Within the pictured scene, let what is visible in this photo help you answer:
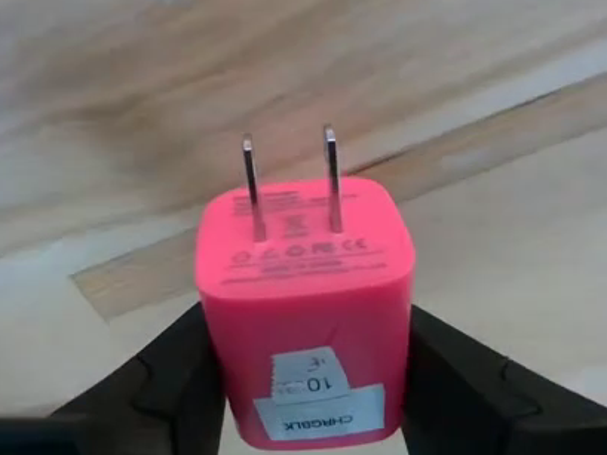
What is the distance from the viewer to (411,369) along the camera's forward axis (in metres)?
0.083

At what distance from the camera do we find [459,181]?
106 millimetres

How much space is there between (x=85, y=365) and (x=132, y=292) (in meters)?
0.031

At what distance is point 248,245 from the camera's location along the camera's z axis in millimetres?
79

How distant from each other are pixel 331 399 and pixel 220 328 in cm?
2.4

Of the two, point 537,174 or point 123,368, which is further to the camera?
point 537,174

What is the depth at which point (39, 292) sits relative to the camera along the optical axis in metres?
0.112

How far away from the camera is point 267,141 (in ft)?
0.319

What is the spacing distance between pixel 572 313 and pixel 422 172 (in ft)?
0.204

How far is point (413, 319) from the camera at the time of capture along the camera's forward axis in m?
0.090

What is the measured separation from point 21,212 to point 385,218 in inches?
3.05

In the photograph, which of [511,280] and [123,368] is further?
[511,280]

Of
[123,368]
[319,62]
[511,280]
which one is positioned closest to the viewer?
[123,368]

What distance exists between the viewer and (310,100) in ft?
0.307

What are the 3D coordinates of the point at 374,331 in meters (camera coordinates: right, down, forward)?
(0.011, 0.016, 0.076)

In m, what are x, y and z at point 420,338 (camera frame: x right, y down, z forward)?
(0.019, 0.019, 0.082)

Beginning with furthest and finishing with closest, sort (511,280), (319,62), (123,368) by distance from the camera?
1. (511,280)
2. (319,62)
3. (123,368)

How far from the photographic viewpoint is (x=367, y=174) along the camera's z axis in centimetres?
10.3

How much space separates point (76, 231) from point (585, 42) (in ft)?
0.356

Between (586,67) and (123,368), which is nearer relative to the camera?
(123,368)

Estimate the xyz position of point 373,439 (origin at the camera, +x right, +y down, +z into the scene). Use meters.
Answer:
(0.013, 0.039, 0.089)

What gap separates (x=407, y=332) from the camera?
0.080 meters
